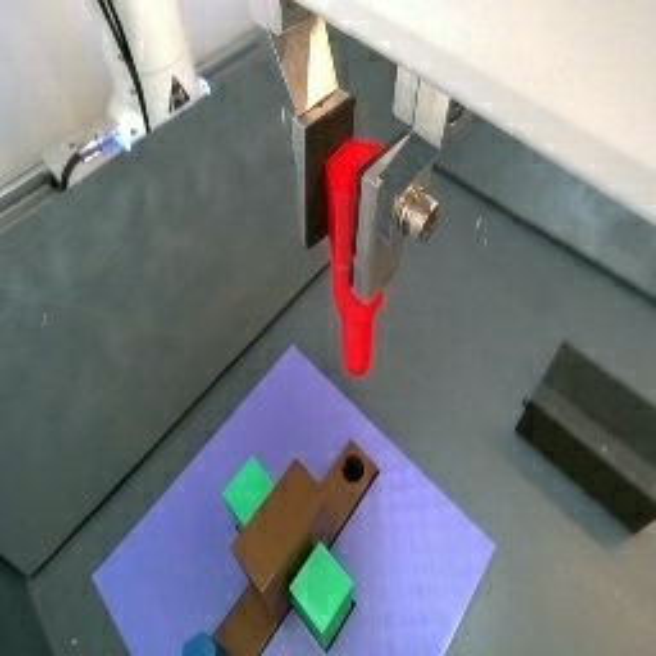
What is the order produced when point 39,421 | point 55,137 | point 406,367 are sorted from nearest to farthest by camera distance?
point 39,421 < point 406,367 < point 55,137

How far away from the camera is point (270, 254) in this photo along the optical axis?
1.627ft

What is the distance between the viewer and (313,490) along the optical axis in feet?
0.857

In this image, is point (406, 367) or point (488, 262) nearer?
point (406, 367)

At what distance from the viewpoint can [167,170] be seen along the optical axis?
1.427 ft

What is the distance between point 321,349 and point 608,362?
0.328m

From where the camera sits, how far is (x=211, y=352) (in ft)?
1.506

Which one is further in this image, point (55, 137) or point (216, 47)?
point (216, 47)

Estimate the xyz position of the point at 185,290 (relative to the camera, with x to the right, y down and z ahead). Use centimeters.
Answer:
(-14.9, -3.3, 44.4)

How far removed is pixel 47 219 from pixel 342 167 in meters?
0.360

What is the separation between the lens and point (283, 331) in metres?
0.497

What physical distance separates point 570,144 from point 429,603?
299mm

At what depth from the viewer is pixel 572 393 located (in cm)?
42.1

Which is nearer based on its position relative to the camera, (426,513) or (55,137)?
(426,513)

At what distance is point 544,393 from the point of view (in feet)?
1.410

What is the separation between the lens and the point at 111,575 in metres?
0.319

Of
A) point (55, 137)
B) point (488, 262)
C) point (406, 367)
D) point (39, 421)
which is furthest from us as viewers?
point (55, 137)

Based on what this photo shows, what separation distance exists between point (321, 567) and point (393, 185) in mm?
215

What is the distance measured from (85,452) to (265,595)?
253 mm

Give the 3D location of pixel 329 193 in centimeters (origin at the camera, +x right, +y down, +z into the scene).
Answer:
(0.3, -3.7, 14.3)

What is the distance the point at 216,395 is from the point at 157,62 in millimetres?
338

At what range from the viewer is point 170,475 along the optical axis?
41.5 centimetres

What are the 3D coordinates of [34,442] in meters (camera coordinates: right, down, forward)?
(-0.267, 0.078, 0.372)
